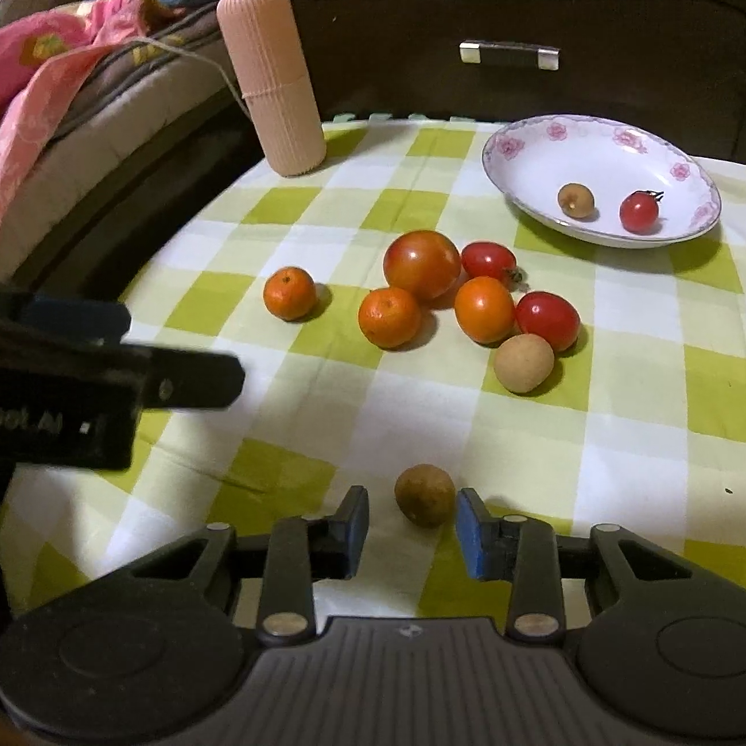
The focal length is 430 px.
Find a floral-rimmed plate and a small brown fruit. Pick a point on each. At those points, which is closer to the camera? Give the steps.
Floral-rimmed plate: at (532, 156), depth ≈ 30.1 cm
Small brown fruit: at (423, 490), depth ≈ 17.1 cm
Comparison: 17.1 < 30.1
Closer to the camera: small brown fruit
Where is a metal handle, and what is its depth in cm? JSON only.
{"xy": [474, 53], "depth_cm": 29.0}
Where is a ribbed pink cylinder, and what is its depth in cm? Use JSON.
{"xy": [290, 143], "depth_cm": 31.4}
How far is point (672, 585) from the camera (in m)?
0.06
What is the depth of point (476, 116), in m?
0.36
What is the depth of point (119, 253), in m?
0.30
